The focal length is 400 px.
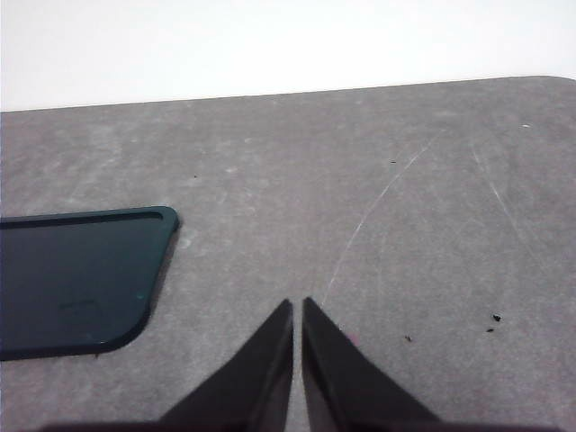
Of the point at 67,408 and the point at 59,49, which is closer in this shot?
the point at 67,408

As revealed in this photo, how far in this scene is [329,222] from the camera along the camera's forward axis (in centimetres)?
36.4

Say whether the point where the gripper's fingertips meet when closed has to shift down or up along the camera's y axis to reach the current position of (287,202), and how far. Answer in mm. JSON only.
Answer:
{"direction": "up", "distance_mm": 42}

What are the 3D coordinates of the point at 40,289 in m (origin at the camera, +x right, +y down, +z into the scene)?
(-0.189, 0.056, 0.304)

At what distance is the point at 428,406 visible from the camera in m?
0.216

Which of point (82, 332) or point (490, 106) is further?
point (490, 106)

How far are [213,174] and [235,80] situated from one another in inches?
10.93

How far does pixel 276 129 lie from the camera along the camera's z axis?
1.824ft

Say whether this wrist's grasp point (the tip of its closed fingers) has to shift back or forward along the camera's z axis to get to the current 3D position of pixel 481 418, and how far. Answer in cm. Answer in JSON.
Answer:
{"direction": "forward", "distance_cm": 8.6}

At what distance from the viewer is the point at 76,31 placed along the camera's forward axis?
616 millimetres

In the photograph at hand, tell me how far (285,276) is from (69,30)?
559 millimetres

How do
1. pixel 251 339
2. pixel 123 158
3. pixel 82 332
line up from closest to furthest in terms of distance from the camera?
pixel 251 339
pixel 82 332
pixel 123 158

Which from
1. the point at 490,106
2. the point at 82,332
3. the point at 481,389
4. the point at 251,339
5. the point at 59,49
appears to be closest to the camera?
the point at 251,339

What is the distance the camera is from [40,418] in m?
0.221

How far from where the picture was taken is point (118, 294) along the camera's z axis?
0.967ft

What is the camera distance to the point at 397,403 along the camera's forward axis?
0.230 feet

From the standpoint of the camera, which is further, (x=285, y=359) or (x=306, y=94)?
(x=306, y=94)

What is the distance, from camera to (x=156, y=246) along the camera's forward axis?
33.6 centimetres

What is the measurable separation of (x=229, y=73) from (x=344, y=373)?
64.8 cm

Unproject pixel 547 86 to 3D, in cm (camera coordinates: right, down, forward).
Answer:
(40.4, -20.5, 65.2)

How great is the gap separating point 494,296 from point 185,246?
0.241 metres

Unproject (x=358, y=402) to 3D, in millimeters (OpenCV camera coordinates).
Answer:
(11, 33, 71)

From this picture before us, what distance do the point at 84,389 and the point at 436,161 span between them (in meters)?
0.388

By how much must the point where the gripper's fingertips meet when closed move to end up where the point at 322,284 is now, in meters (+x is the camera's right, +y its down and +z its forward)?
(0.019, 0.022, 0.175)

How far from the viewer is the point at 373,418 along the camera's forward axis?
6.7 cm

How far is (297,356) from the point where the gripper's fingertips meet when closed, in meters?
0.135

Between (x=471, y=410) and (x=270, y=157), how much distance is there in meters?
0.341
